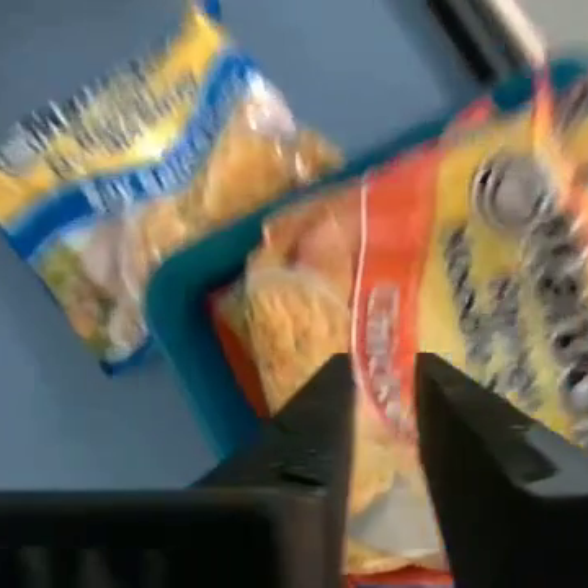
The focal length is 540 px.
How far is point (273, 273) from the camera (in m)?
0.168
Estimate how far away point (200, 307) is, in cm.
19.1
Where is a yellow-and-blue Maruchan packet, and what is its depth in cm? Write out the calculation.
Pixel: (142, 160)
Opposite edges: (38, 272), (268, 83)
Apparent span = √((268 − 38)² + (272 − 83)²) = 298 px
True span ≈ 11.7 cm
Depth = focal length × true span ÷ apparent span = 540 × 11.7 ÷ 298 = 21.2 cm
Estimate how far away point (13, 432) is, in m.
0.218
